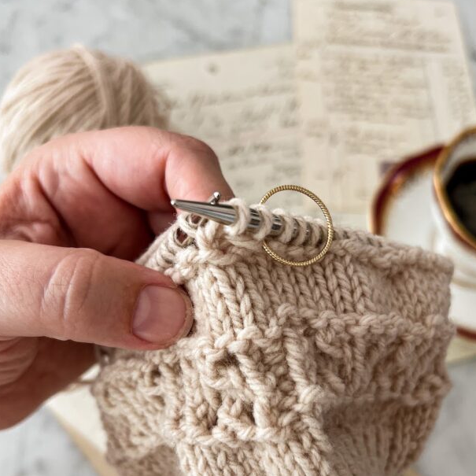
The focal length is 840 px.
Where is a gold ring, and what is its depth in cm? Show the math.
Position in the image: (325, 215)
Opposite edges: (295, 185), (307, 265)
Apparent span = sqrt((307 - 295)^2 + (265 - 185)^2) = 81 px
Real span: about 2.5 cm
Distance = focal length * real span / apparent span = 840 * 2.5 / 81 = 25.9 cm
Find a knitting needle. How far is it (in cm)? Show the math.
Position in the image: (225, 214)
Opposite edges: (171, 201), (283, 226)
Apparent span = sqrt((283 - 171)^2 + (226 - 201)^2) = 115 px
Real span: about 3.2 cm
Distance = focal length * real span / apparent span = 840 * 3.2 / 115 = 23.4 cm
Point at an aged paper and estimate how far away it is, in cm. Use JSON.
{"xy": [373, 86], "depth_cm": 44.0}
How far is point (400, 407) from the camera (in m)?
0.295
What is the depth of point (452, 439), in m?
0.383
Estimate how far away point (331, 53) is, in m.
0.446
